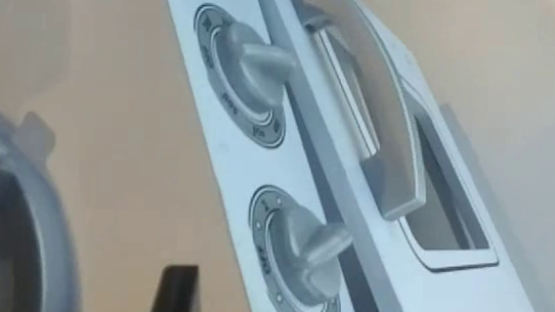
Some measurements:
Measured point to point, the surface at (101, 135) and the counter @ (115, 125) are 6mm apart.
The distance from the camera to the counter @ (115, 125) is 240mm.
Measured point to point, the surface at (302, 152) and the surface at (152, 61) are 78mm apart.
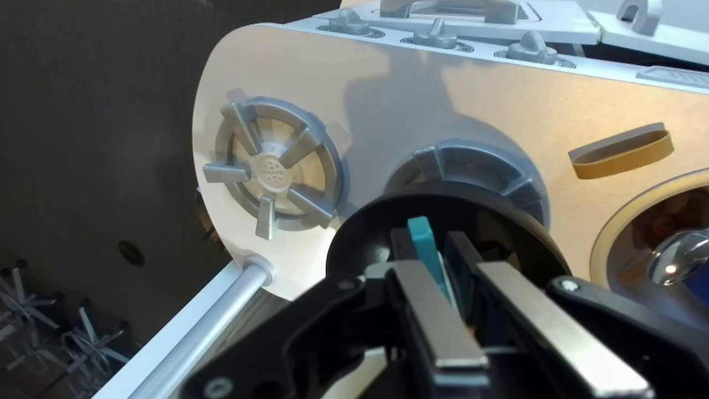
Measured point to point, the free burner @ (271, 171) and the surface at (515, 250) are 223mm apart.
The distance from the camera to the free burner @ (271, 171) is 373mm.
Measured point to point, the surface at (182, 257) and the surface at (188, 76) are 1076mm apart.
